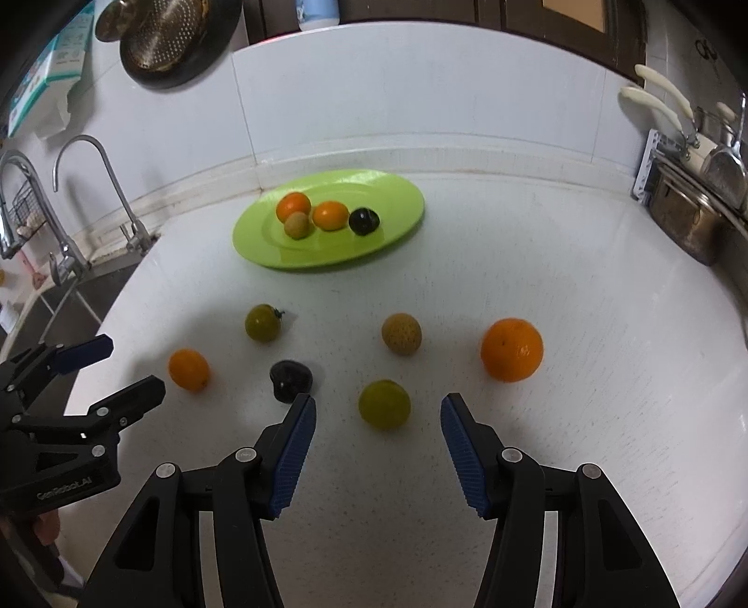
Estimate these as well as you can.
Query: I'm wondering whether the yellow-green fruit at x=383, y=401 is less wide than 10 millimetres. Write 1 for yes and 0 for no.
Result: 0
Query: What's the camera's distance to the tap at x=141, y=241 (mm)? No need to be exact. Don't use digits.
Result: three hundred fifty-six millimetres
